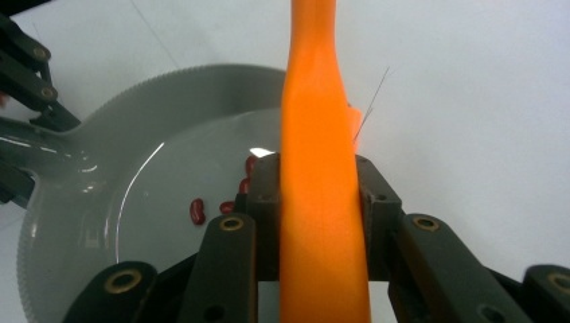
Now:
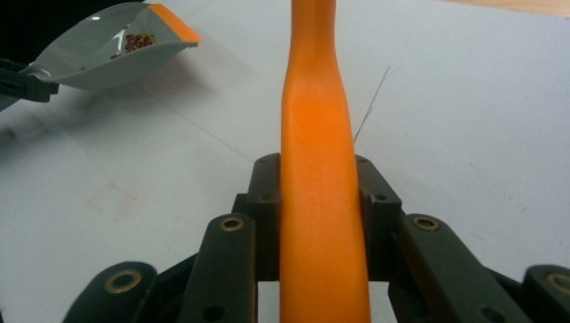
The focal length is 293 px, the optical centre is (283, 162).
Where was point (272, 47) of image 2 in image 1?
[459, 103]
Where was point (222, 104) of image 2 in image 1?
hidden
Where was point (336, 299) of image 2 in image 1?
moved
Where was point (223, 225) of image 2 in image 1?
on the gripper
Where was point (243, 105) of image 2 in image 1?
hidden
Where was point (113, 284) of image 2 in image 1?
on the gripper
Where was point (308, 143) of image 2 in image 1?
moved
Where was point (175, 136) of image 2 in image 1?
hidden
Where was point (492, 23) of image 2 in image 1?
out of view
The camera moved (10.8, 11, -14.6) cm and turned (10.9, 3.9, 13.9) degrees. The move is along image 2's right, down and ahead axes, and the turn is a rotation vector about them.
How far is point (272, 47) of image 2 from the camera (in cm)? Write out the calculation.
Match in image 1: (459, 103)
Lens distortion: small
Corrected for the turn = (459, 103) rotated by (-10.9, -3.9, -13.9) degrees = (417, 125)
Parallax in x = 417 - 272 = 145 px
Pixels from centre = 417 - 283 = 134 px
Depth = (focal length × move right - pixels from centre × move ahead) / parallax = (293 × 10.8 - 134 × (-14.6)) / 145 = (3164.4 - (-1956.4)) / 145 = 5120.8 / 145 = 35.3 cm
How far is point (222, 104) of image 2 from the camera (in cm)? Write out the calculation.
Match in image 1: hidden, so can't triangulate
Depth ≈ 30.1 cm
